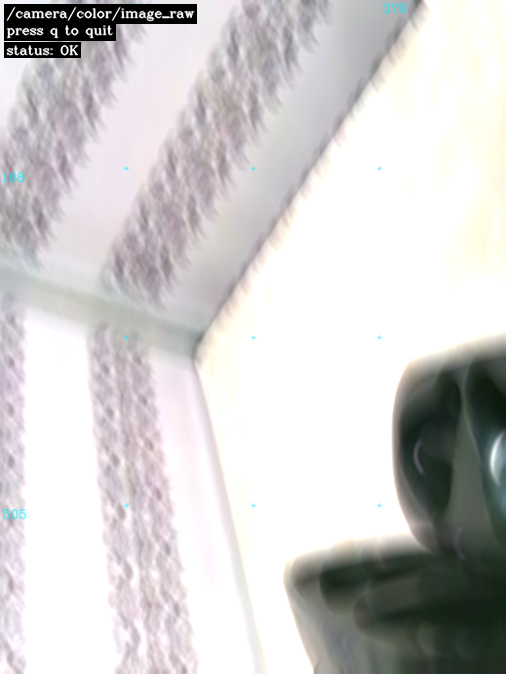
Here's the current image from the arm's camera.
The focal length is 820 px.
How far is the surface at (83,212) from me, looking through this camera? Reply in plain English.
Roughly 79.8 centimetres from the viewpoint.

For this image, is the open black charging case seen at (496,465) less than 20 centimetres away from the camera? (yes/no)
yes

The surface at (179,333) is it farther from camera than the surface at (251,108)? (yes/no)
yes

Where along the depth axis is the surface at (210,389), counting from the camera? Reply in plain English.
It's 79.8 centimetres away.

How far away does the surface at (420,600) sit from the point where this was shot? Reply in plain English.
It's about 7.4 centimetres away.

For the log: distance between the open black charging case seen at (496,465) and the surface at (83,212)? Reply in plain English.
I'd say 75.4 centimetres.

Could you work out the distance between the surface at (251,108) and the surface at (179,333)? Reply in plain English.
About 24.6 centimetres.

